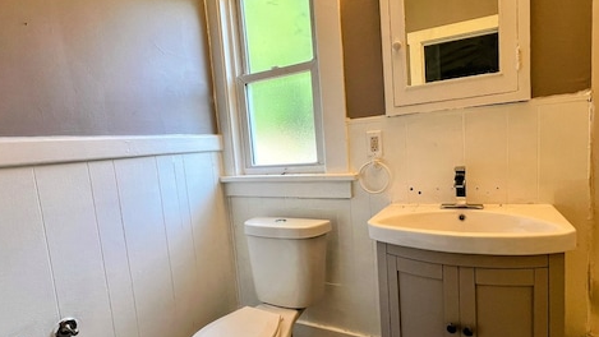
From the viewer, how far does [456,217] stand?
1247mm

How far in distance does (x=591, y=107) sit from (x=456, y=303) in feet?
2.66

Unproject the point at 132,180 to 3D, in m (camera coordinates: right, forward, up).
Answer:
(-0.69, 1.45, -0.05)

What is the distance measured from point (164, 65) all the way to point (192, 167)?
49 cm

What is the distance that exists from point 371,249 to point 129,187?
42.1 inches

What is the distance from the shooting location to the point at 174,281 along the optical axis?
1603mm

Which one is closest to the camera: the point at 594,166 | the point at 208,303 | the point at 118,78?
the point at 594,166

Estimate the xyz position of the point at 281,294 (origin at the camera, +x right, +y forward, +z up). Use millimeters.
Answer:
(-79, 1523, -565)

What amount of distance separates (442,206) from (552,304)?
19.7 inches

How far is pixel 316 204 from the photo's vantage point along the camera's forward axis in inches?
65.6

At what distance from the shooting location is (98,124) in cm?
135

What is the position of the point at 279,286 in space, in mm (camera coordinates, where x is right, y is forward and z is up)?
(-90, 1523, -530)

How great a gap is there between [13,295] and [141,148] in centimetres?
66

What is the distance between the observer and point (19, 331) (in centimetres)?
109

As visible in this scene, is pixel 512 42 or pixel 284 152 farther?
pixel 284 152

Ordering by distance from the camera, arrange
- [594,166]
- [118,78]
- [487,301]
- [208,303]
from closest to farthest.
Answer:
1. [487,301]
2. [594,166]
3. [118,78]
4. [208,303]

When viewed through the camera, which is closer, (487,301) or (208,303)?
(487,301)

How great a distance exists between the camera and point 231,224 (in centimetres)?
193

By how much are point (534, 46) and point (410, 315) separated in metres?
1.02

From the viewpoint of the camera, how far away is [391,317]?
112cm

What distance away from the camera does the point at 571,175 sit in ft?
3.88

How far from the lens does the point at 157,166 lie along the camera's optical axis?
1557mm

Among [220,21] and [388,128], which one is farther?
[220,21]
